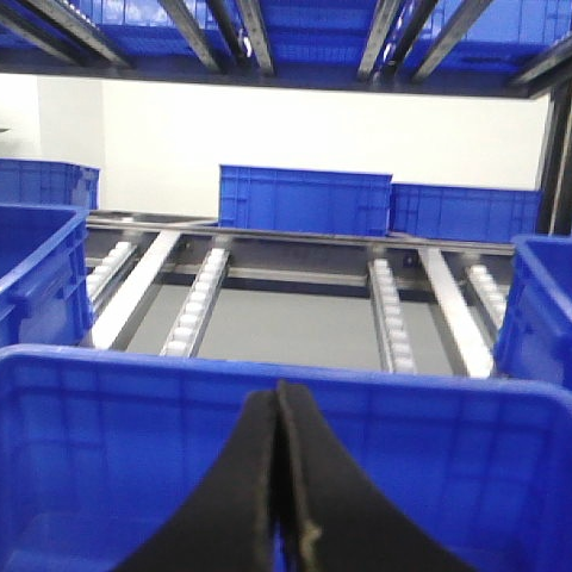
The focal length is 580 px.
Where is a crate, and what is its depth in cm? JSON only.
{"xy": [268, 199], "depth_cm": 130.7}
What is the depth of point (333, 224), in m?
1.311
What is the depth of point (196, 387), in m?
0.421
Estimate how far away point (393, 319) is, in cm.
81.9
